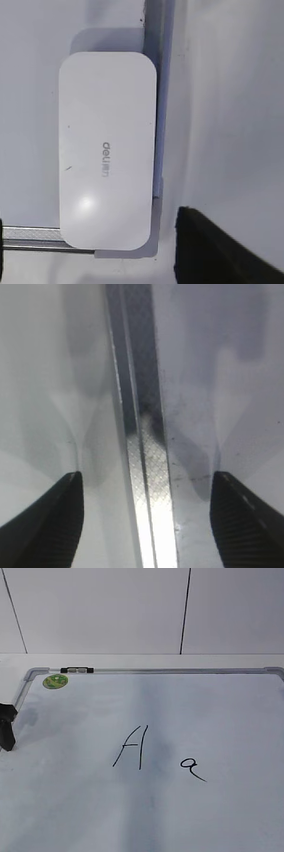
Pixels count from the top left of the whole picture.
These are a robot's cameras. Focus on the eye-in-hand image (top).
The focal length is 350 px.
how far left-right is the white eraser located at (107, 149) relative to the hand

Right by 15 mm

Depth estimate for the white eraser located at (107, 149), please.

222 mm

